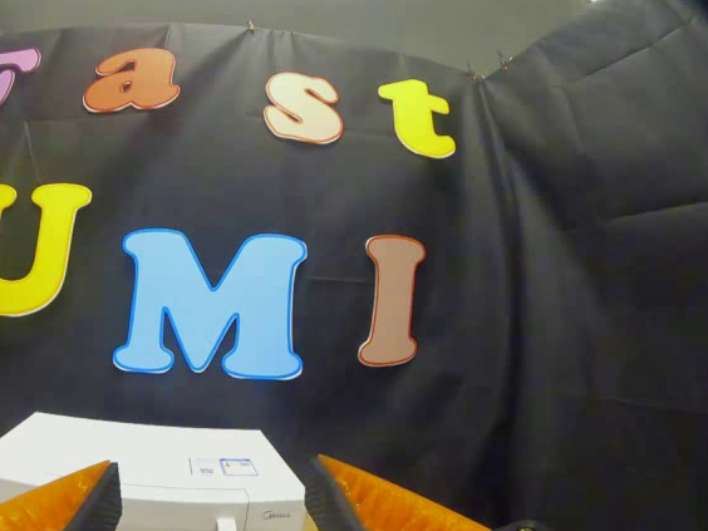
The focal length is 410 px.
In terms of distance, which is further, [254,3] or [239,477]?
[254,3]

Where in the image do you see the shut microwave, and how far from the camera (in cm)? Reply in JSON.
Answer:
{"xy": [155, 512], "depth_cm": 31.4}

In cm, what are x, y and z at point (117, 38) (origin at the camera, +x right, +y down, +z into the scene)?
(-53.9, -71.7, 79.6)

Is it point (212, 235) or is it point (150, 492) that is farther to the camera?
point (212, 235)

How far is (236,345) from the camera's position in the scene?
2.270ft

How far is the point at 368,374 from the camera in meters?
0.798

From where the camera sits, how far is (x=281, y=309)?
73.5 centimetres

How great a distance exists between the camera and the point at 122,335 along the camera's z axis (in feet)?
2.059

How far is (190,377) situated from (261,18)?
6.400 feet

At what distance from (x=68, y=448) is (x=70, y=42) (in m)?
1.102

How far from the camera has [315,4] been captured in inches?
69.26

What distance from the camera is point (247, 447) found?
53.0 cm

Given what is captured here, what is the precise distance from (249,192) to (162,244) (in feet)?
0.677

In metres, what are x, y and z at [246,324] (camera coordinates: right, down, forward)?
(-0.189, 0.120, 0.706)

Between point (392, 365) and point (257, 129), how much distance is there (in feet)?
2.066

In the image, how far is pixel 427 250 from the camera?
897mm

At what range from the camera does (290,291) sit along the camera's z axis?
749 millimetres

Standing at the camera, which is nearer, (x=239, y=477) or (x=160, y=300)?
(x=239, y=477)
